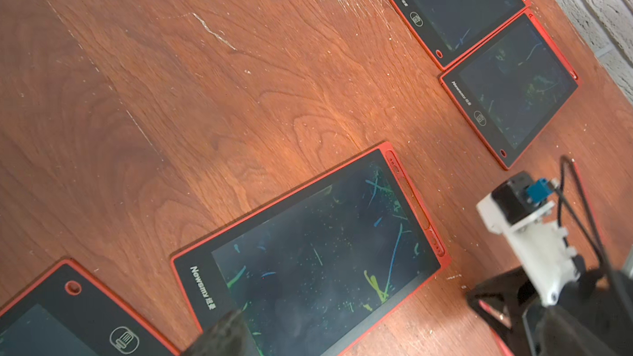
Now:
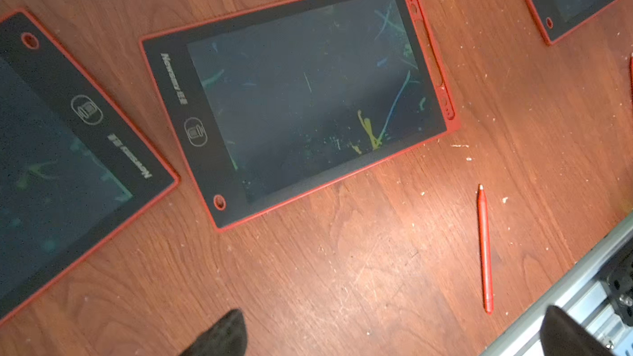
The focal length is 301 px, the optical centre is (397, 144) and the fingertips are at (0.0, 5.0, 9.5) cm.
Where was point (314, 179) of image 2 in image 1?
[334, 347]
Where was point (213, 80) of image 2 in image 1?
[237, 279]
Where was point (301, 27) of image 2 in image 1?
[307, 210]
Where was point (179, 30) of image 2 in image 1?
[205, 241]
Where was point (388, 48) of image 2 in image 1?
[381, 208]
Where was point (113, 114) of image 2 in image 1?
[149, 337]
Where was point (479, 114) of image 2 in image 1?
[464, 244]
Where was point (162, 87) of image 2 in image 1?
[192, 297]
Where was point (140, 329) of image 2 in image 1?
out of view
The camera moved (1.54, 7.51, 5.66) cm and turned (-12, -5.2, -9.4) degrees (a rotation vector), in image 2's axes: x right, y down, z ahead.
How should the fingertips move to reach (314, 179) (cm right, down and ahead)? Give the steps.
Same point in image 1: (334, 347)
Lens distortion: small, but non-square pixels can throw off triangulation
Estimated depth ≈ 25.2 cm
Right of the camera ≈ -7.0 cm
Down from the camera ≈ 2.7 cm
From the fingertips = (right, down, depth) - fingertips = (-7.0, 2.7, 25.2) - (0.0, 5.0, 9.5) = (-7.0, -2.3, 15.7) cm
Is that point where the fingertips would close? no
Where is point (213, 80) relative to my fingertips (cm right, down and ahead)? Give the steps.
Same point in image 1: (237, 279)
Lens distortion: small, but non-square pixels can throw off triangulation
Estimated depth ≈ 23.1 cm
Right of the camera ≈ -14.1 cm
Down from the camera ≈ -4.6 cm
From the fingertips = (right, down, depth) - fingertips = (-14.1, -4.6, 23.1) - (0.0, 5.0, 9.5) = (-14.1, -9.6, 13.6) cm
Is that point where the fingertips would close? no
